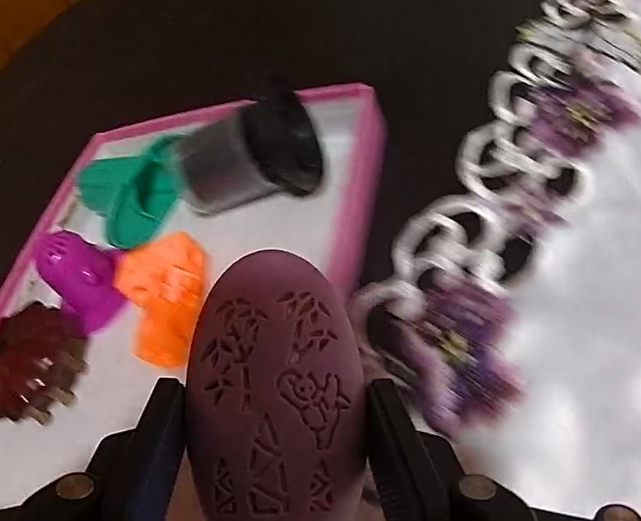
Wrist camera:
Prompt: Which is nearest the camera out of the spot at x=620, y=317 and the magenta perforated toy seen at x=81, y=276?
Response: spot at x=620, y=317

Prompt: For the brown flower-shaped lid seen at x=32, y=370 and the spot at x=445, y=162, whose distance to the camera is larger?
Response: spot at x=445, y=162

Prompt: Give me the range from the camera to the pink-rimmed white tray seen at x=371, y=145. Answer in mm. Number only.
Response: 226

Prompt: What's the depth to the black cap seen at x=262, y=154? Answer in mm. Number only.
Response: 217

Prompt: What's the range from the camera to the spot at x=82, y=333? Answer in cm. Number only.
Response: 23.3

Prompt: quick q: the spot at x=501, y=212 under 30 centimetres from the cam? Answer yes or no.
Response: yes

